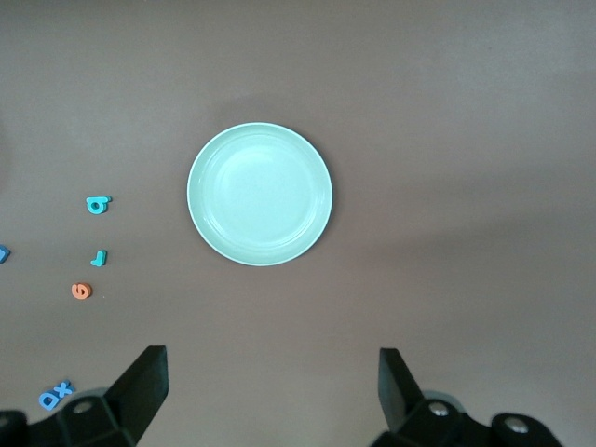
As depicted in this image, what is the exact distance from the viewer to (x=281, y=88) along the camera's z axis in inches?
18.99

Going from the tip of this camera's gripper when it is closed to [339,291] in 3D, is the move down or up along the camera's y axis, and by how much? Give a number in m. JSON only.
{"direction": "down", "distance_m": 0.042}

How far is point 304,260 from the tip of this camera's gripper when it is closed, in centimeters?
37.6

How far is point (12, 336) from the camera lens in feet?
1.906

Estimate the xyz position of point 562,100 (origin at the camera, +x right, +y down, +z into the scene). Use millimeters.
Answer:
(350, -167, 478)

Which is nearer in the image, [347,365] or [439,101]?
[439,101]

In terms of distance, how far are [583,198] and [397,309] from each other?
12.12 inches

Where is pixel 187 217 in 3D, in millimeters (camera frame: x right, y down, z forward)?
(-165, -11, 528)

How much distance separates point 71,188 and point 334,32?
1.414 feet

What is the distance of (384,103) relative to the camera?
48.4 cm

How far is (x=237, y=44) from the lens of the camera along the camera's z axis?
47.0 centimetres

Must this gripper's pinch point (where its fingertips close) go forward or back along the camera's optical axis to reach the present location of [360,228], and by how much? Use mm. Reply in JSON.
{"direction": "forward", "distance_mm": 362}

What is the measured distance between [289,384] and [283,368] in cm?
3.1

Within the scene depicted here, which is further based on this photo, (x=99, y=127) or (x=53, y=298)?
(x=53, y=298)

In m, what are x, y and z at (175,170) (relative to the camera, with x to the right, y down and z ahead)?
(-0.178, -0.077, 0.512)

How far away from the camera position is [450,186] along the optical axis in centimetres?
50.8

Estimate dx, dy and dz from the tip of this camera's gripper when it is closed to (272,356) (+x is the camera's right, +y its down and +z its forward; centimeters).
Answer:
(-3.4, 15.2, 41.5)

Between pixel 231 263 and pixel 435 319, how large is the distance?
326mm

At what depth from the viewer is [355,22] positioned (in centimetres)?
46.1

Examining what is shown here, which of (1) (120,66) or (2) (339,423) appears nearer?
(1) (120,66)

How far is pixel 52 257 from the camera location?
547 mm

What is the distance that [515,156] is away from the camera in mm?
496

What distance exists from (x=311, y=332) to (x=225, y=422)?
22.6 cm

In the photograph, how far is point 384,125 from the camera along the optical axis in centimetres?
49.0

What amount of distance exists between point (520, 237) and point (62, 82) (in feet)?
2.230
